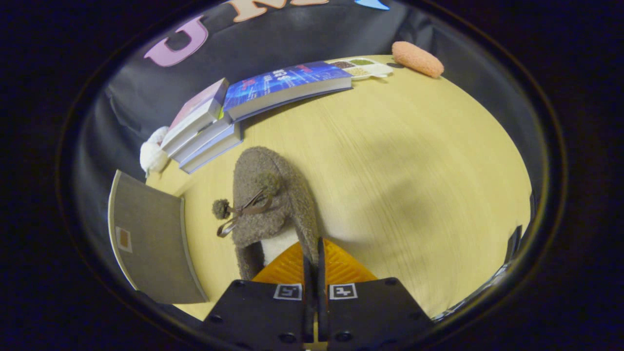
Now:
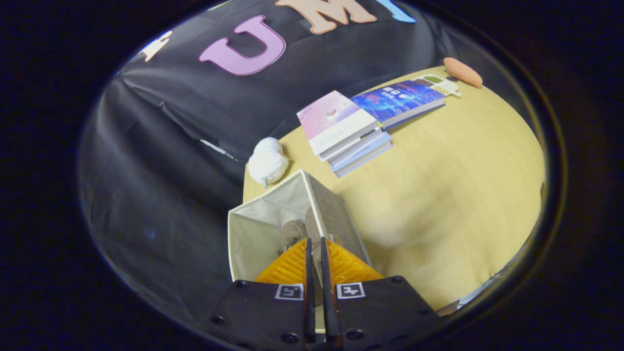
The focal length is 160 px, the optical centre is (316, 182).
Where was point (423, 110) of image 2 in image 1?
[302, 95]
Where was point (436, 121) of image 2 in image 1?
[317, 108]
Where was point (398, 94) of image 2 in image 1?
[279, 76]
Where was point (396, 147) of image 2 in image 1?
[246, 143]
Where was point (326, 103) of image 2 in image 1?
[206, 91]
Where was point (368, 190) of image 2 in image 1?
[201, 192]
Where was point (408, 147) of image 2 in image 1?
[256, 143]
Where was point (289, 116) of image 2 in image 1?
hidden
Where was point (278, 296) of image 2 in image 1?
on the gripper
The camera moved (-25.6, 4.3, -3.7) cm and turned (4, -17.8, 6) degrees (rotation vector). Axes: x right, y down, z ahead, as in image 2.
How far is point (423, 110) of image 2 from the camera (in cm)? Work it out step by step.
In image 1: (302, 95)
Lens distortion: too large to triangulate
Depth by eye ≈ 32.0 cm
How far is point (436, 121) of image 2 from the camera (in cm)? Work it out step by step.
In image 1: (317, 108)
Lens distortion: too large to triangulate
Depth by eye ≈ 32.0 cm
